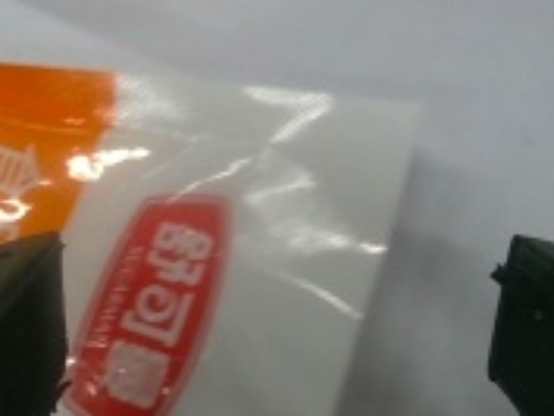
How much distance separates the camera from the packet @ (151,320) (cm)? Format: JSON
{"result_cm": 11.8}
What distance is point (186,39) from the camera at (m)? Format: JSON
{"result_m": 0.178}
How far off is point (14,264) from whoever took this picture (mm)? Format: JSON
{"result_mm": 83}
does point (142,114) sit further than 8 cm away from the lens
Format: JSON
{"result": true}
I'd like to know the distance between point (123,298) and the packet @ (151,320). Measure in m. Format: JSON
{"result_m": 0.007}
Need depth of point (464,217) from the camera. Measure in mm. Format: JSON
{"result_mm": 144}
